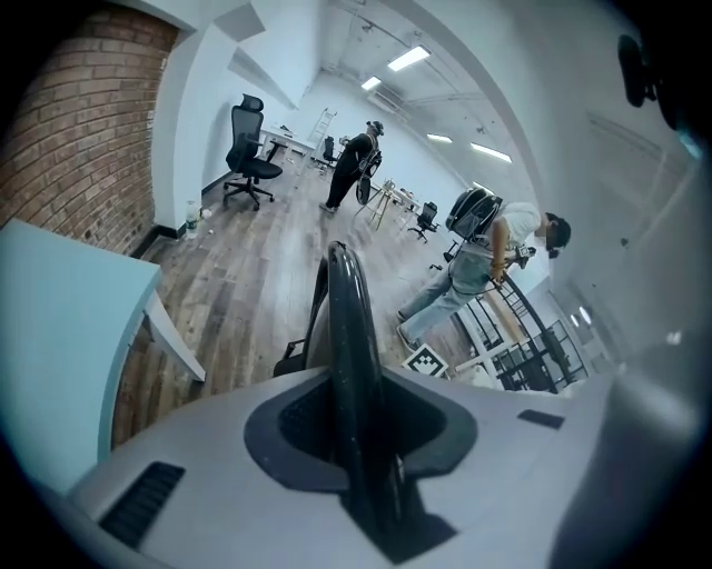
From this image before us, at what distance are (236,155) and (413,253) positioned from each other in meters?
3.287

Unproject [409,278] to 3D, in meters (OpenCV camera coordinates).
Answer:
(0.852, -0.086, 2.478)

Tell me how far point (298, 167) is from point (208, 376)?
15.690 ft

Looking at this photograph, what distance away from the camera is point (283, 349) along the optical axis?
3.052 ft

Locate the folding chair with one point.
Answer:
[294, 361]

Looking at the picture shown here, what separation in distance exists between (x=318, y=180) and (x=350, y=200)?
0.971 metres

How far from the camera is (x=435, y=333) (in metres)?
1.835

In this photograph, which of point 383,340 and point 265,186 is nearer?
point 383,340

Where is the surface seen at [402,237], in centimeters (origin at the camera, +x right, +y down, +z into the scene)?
(112.8, -109.7, 376.8)

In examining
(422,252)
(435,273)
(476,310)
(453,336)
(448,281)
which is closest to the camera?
(448,281)

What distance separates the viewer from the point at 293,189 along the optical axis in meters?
2.566

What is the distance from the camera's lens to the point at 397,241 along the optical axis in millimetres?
3356

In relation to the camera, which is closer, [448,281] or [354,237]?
[448,281]

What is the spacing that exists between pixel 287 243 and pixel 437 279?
4.835 ft

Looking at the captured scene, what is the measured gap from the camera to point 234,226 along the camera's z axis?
53.18 inches

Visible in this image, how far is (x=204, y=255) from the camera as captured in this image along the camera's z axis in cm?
100.6

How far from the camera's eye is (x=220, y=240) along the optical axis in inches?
46.17

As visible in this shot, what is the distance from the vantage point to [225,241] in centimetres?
119.0

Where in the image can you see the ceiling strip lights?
(414, 56)
